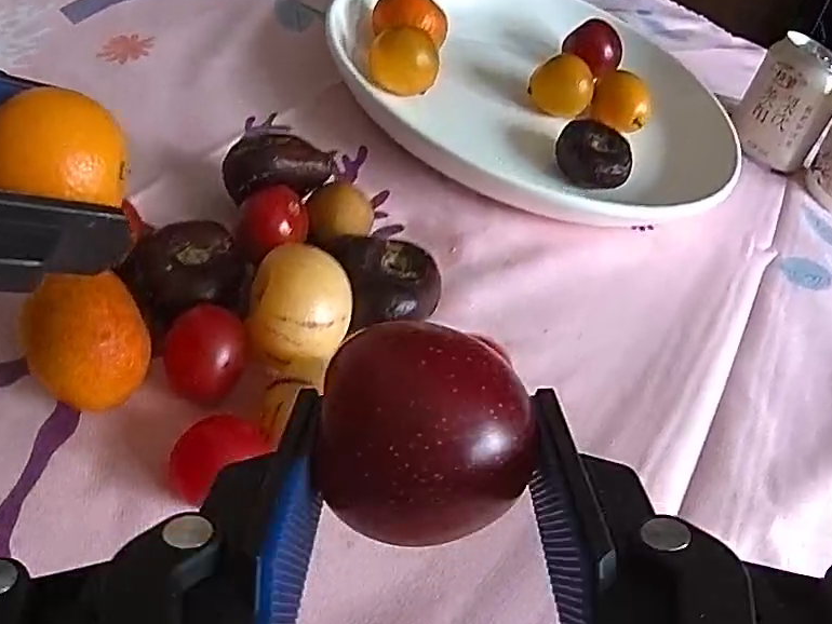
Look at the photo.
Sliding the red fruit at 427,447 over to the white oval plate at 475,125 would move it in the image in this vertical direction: up.
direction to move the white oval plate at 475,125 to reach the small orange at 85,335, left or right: left
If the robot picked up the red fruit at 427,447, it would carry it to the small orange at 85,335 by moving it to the left in the frame.
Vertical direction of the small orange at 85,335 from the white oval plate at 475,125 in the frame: down
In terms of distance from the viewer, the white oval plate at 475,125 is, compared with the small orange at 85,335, farther.
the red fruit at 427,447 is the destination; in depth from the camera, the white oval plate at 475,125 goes closer
